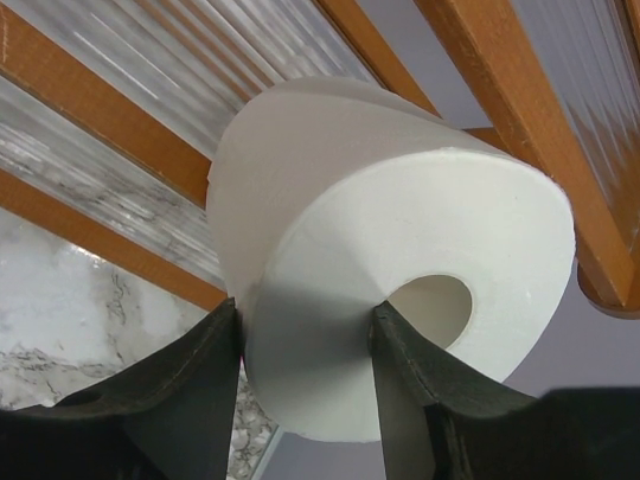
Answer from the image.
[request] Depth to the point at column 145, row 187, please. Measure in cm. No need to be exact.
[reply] 35 cm from the camera.
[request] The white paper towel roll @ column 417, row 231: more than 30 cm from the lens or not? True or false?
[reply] false
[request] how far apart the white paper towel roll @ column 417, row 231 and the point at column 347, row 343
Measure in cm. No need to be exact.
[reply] I get 4 cm.
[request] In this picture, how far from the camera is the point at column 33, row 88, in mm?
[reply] Close to 169 mm.
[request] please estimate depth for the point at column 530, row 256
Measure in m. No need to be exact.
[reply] Somewhere near 0.14 m.
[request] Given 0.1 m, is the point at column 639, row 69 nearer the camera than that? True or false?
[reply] false
